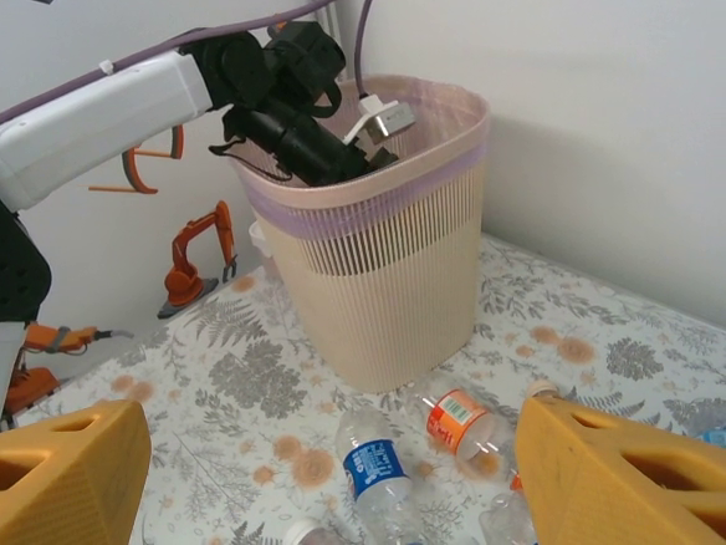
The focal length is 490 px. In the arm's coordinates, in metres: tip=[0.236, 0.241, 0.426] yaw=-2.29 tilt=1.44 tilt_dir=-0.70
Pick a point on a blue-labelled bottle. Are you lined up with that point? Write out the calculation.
Blue-labelled bottle: pixel (377, 472)
Where the gripper would land if lowered vertically: below the image
Gap right in the image ≈ -0.019 m
Gap up in the image ≈ 0.204 m
Image right, in the arm's axes = (cos(yaw), sin(yaw)) = (cos(-2.29), sin(-2.29)) = (-0.659, -0.752)
Image up, in the arm's axes = (-sin(yaw), cos(yaw)) = (0.752, -0.659)
Move = gap right × image right + gap up × image up = -0.019 × (-0.659, -0.752) + 0.204 × (0.752, -0.659) = (0.166, -0.120) m
New position = tip + move = (0.236, 0.241) + (0.166, -0.120) = (0.402, 0.121) m
Length of the move = √(0.166² + (-0.120)²) = 0.205 m
Lined up (within 0.02 m)? 0.205 ≥ 0.02, so no
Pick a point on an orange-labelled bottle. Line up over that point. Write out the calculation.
Orange-labelled bottle: pixel (459, 418)
Where the gripper would land if lowered vertically: below the image
Gap right in the image ≈ 0.067 m
Gap up in the image ≈ 0.247 m
Image right, in the arm's axes = (cos(yaw), sin(yaw)) = (cos(-2.29), sin(-2.29)) = (-0.659, -0.752)
Image up, in the arm's axes = (-sin(yaw), cos(yaw)) = (0.752, -0.659)
Move = gap right × image right + gap up × image up = 0.067 × (-0.659, -0.752) + 0.247 × (0.752, -0.659) = (0.142, -0.213) m
New position = tip + move = (0.236, 0.241) + (0.142, -0.213) = (0.378, 0.028) m
Length of the move = √(0.142² + (-0.213)²) = 0.256 m
Lined up already (within 0.02 m)? 0.256 ≥ 0.02, so no
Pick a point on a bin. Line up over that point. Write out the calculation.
Bin: pixel (390, 285)
Where the gripper would land if lowered vertically: below the image
Gap right in the image ≈ 0.020 m
Gap up in the image ≈ 0.327 m
Image right, in the arm's axes = (cos(yaw), sin(yaw)) = (cos(-2.29), sin(-2.29)) = (-0.659, -0.752)
Image up, in the arm's axes = (-sin(yaw), cos(yaw)) = (0.752, -0.659)
Move = gap right × image right + gap up × image up = 0.020 × (-0.659, -0.752) + 0.327 × (0.752, -0.659) = (0.233, -0.231) m
New position = tip + move = (0.236, 0.241) + (0.233, -0.231) = (0.469, 0.010) m
Length of the move = √(0.233² + (-0.231)²) = 0.328 m
Lined up already (within 0.02 m)? 0.328 ≥ 0.02, so no
